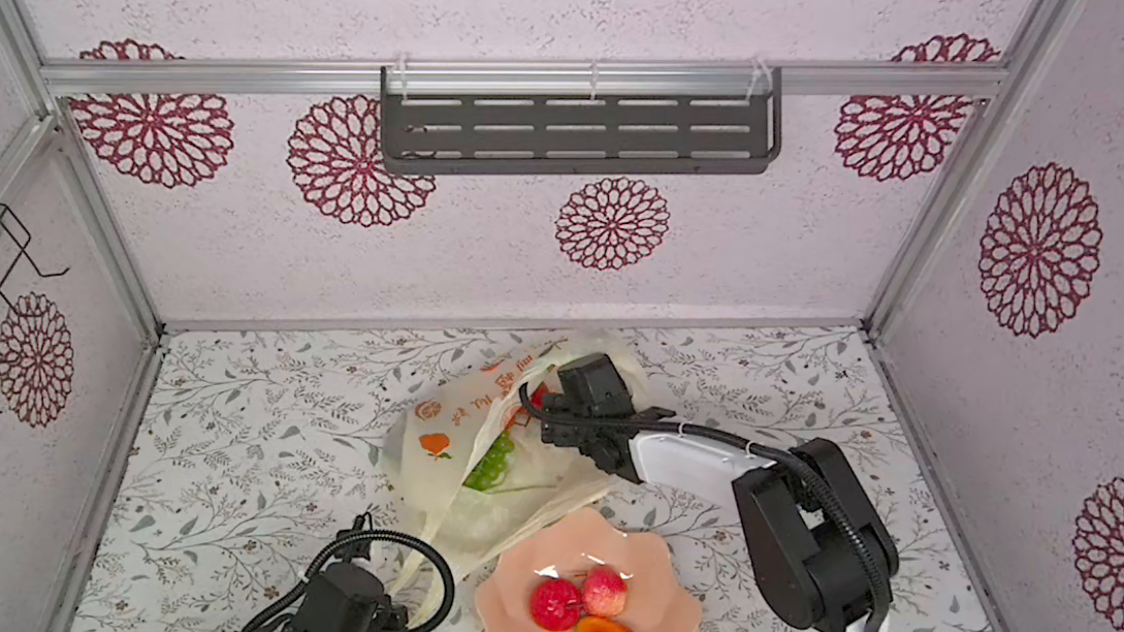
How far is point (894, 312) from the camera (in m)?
1.237
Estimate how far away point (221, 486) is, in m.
1.046
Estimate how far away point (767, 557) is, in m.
0.601
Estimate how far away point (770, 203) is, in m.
1.121
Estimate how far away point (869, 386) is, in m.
1.164
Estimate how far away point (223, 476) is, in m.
1.057
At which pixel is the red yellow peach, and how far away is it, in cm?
(607, 592), 88.5 cm
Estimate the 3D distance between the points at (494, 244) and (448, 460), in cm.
38.9
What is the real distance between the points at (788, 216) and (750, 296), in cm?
16.8
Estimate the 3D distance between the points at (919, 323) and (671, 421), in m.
0.677
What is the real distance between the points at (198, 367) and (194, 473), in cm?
19.5
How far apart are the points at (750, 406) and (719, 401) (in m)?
0.046
